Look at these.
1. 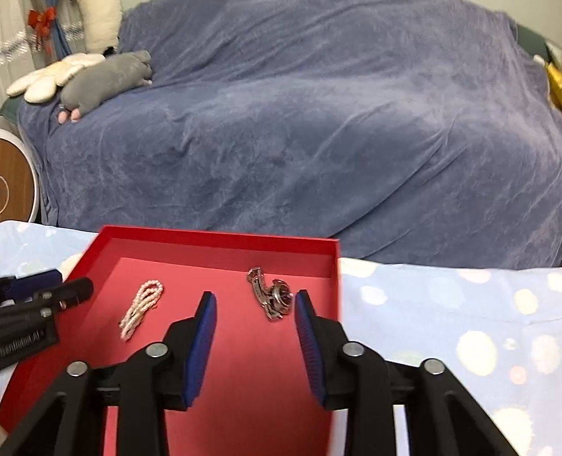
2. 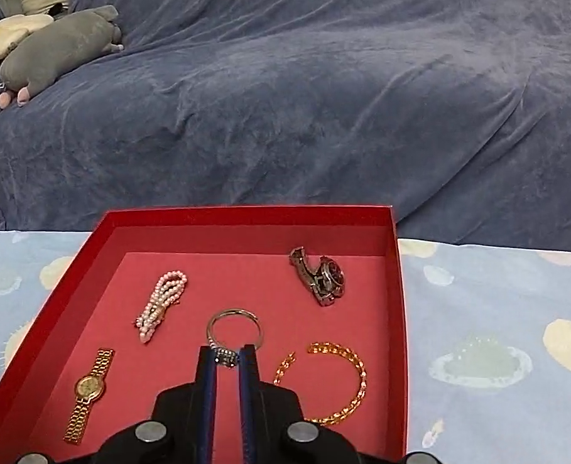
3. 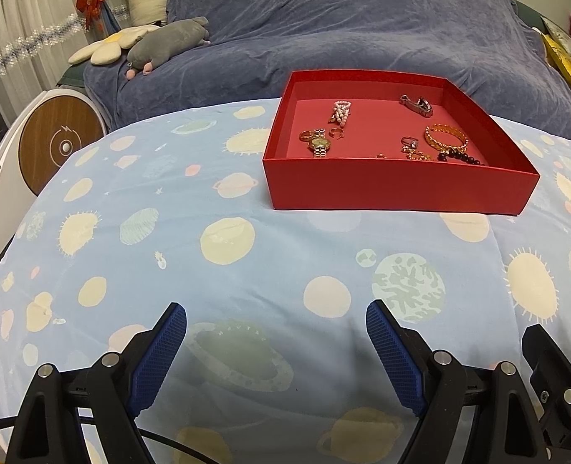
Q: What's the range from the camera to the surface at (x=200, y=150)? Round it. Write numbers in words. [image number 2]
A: Seventy-nine centimetres.
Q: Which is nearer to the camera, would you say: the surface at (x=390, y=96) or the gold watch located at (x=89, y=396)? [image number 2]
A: The gold watch located at (x=89, y=396).
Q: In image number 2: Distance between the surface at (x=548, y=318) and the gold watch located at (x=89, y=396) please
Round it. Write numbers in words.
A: Thirty-four centimetres.
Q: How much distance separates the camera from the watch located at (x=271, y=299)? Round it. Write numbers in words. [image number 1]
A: Twenty-three centimetres.
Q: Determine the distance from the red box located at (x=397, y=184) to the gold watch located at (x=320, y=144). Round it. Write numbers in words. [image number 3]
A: Eleven centimetres.
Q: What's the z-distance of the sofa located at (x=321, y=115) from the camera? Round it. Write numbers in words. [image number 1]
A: Sixty-three centimetres.
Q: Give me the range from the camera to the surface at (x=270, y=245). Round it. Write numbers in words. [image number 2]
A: Thirty-one centimetres.
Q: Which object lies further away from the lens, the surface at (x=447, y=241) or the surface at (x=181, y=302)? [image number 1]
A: The surface at (x=447, y=241).
